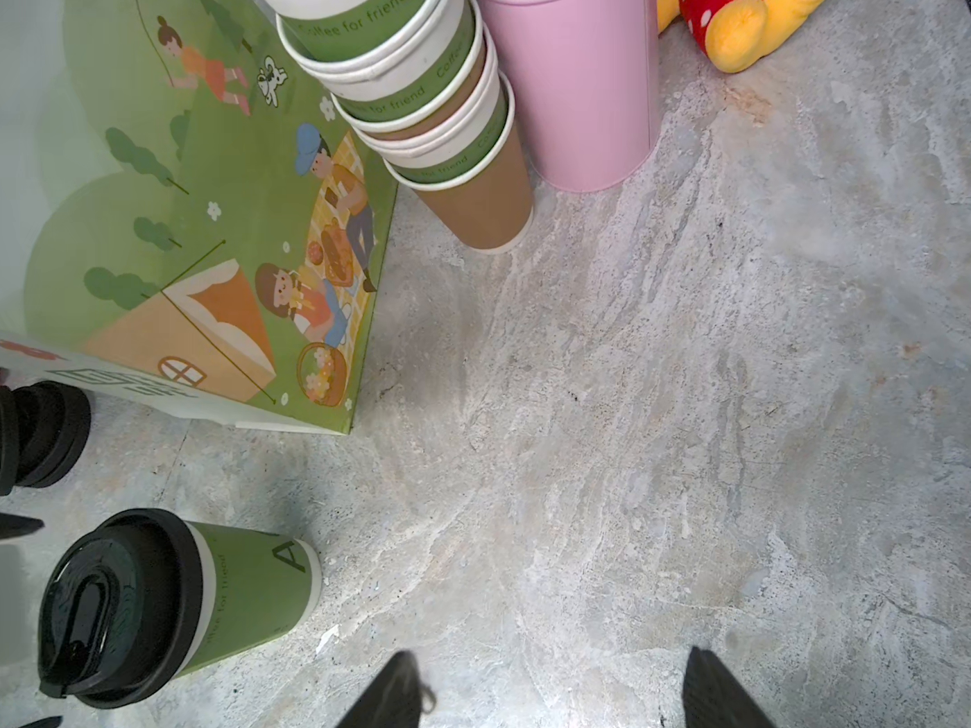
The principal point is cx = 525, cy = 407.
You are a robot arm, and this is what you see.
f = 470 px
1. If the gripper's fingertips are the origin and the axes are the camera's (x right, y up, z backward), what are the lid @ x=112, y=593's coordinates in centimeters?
(-20.8, -3.2, -12.9)
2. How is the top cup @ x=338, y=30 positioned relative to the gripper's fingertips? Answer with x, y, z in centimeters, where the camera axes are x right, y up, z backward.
(-8.4, 19.4, -9.5)
